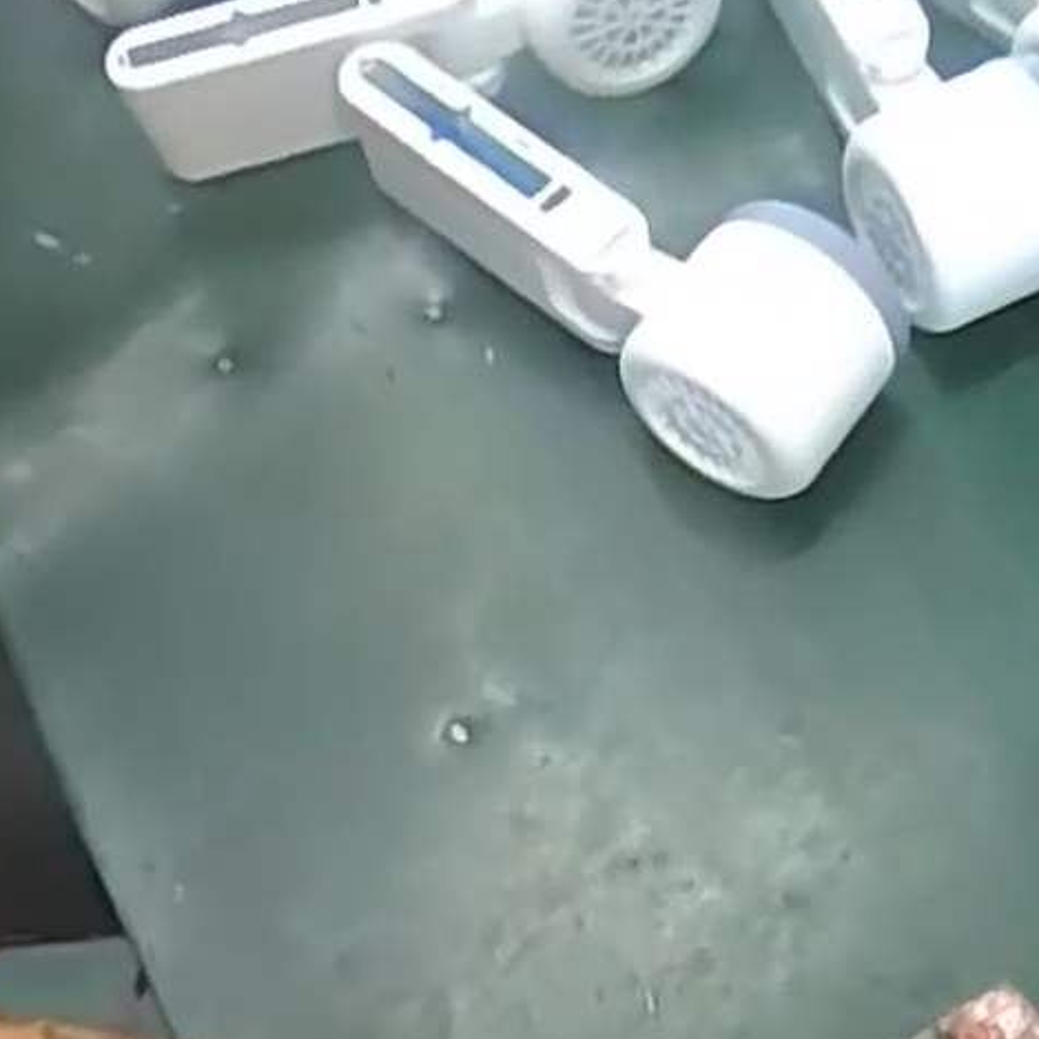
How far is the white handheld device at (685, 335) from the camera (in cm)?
41.4
